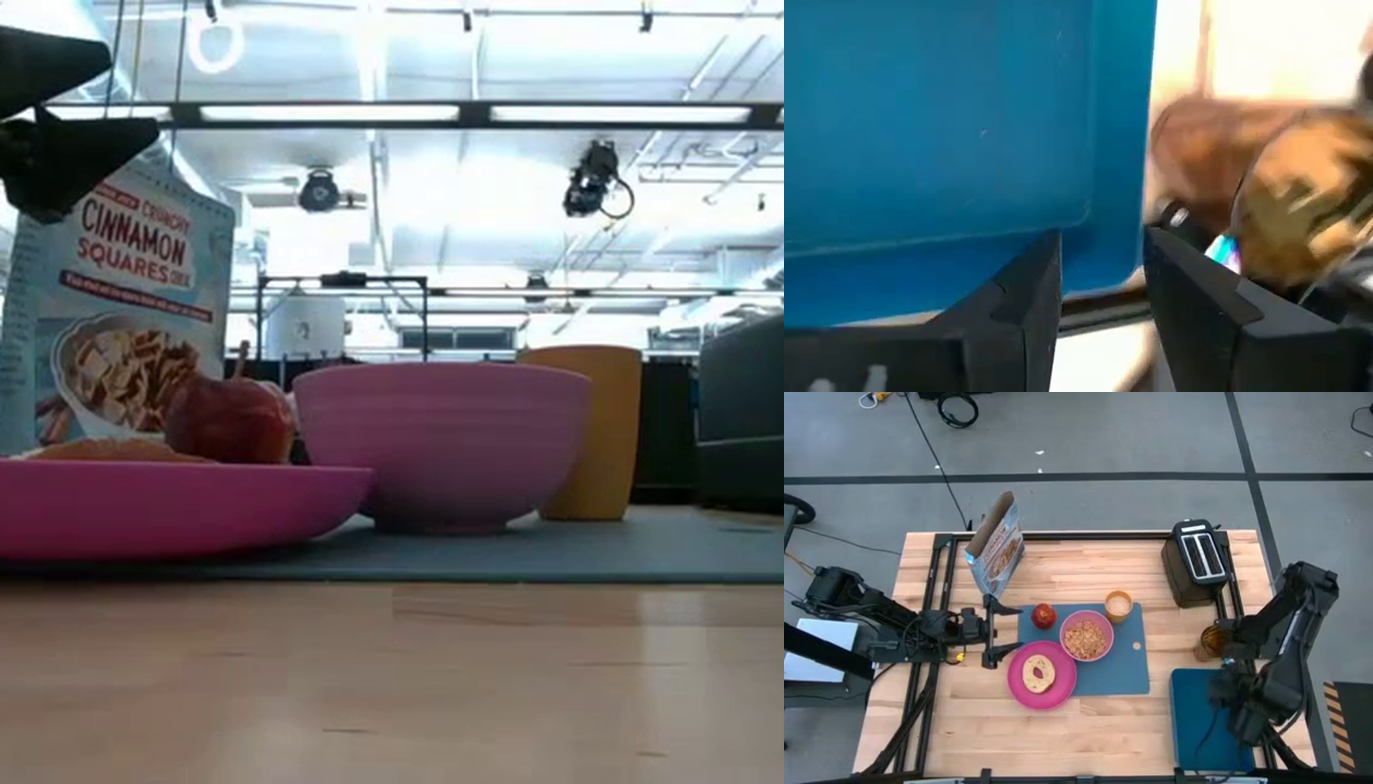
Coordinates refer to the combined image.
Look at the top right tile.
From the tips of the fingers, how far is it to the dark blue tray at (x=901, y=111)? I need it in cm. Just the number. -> 17.2
